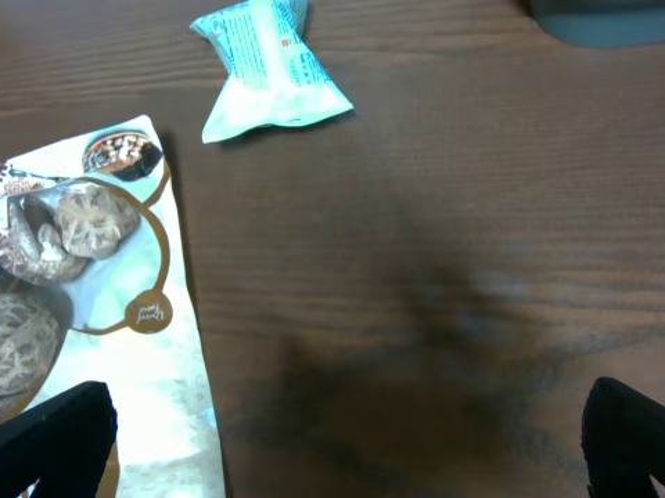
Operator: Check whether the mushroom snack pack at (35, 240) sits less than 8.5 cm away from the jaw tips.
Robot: nope
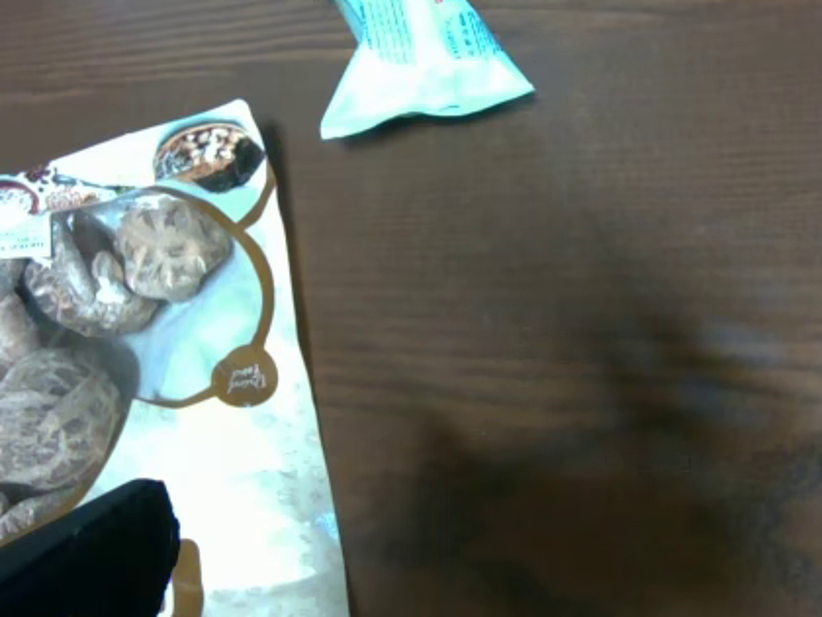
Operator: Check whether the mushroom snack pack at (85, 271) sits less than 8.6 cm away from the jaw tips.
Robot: nope
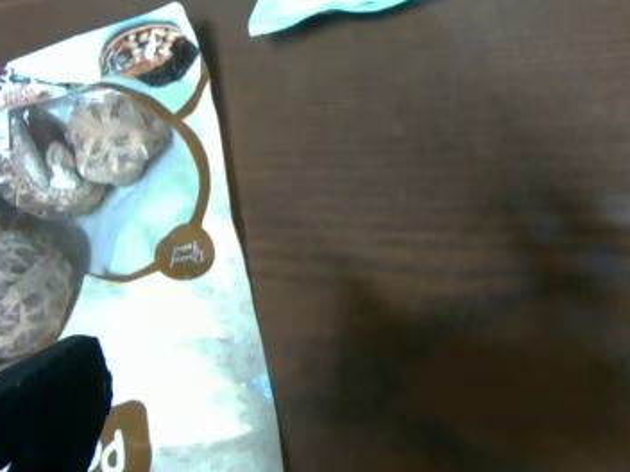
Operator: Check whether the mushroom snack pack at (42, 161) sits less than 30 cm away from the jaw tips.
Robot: yep
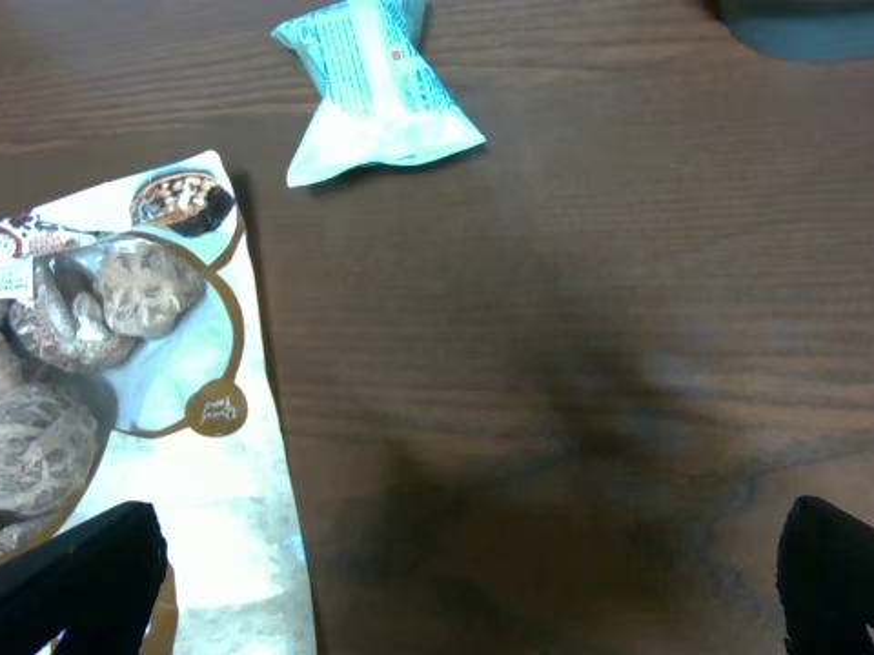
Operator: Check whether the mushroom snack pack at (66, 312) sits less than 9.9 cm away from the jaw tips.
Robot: nope
